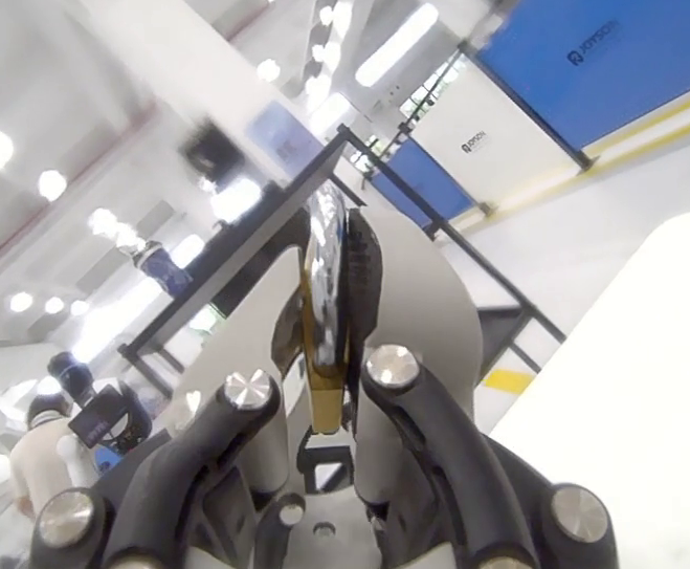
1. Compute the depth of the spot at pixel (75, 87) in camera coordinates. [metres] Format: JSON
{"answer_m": 4.00}
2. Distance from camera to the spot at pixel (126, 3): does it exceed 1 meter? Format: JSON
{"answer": true}
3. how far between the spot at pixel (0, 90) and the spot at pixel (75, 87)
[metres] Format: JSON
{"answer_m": 0.64}
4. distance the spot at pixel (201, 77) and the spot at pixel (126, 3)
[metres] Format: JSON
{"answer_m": 0.60}
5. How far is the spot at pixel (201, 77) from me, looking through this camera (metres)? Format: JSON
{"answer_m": 3.00}
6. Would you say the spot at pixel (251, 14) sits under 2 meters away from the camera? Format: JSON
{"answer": false}
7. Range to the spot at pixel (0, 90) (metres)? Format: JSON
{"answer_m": 3.46}
